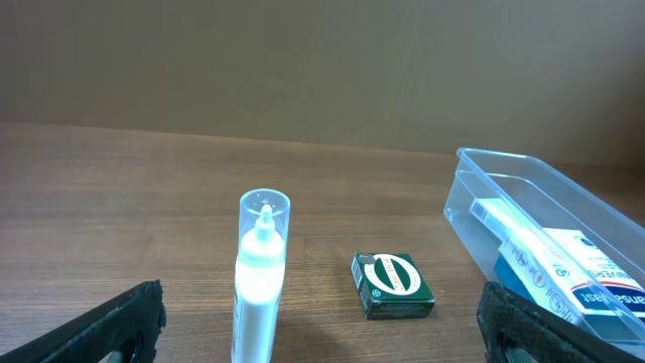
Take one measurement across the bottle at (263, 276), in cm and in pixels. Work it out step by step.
Real span ≈ 2.8 cm
Edge pixels: (235, 274), (283, 278)
Span in the image = √((283 − 235)² + (278 − 274)²) = 48 px
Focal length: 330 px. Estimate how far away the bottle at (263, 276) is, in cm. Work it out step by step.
Distance from the camera = focal length × real span ÷ span in the image = 330 × 2.8 ÷ 48 = 19.2 cm
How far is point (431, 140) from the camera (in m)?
0.681
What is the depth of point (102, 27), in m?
0.482
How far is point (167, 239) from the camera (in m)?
0.351
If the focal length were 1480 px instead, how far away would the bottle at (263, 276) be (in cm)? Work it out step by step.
Distance from the camera = focal length × real span ÷ span in the image = 1480 × 2.8 ÷ 48 = 86.3 cm
